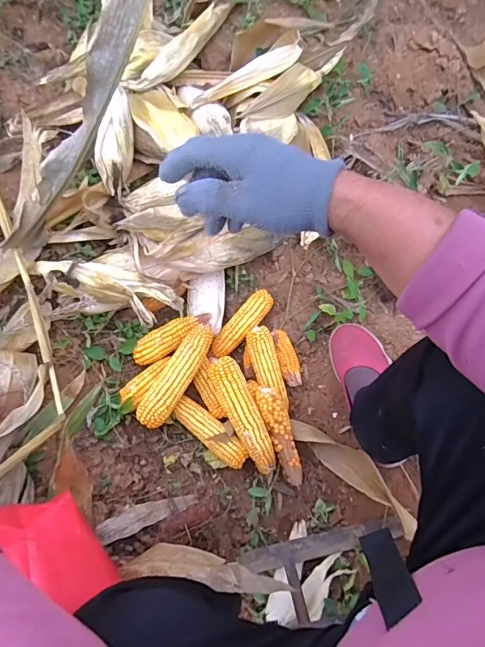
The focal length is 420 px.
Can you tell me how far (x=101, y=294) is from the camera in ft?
2.263

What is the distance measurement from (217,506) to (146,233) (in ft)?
1.584

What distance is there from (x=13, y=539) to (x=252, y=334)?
1.456 ft

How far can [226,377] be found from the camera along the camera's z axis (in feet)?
2.271

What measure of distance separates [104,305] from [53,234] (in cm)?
13.7

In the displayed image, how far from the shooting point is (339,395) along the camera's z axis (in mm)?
774

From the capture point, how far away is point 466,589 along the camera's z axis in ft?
0.931

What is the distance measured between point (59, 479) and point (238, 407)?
0.282 m

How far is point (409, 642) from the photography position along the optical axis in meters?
0.271

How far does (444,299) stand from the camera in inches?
11.46

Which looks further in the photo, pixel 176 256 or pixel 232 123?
pixel 232 123

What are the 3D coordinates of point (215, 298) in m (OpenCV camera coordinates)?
(-0.049, -0.045, 0.777)

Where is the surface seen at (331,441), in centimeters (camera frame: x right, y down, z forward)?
(15.5, 20.5, 73.7)

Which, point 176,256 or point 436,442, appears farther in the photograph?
point 176,256

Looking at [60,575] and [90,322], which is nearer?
[60,575]

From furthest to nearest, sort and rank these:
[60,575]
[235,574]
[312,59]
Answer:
[312,59] > [235,574] > [60,575]

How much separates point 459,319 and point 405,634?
0.703ft

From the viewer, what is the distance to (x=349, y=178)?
0.291 m

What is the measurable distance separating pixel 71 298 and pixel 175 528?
0.406m

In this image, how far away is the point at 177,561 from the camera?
1.872 feet

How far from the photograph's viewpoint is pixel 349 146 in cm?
75.2

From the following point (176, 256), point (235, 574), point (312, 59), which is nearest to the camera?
point (235, 574)

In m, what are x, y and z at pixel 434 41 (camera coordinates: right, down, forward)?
(0.380, -0.557, 0.836)
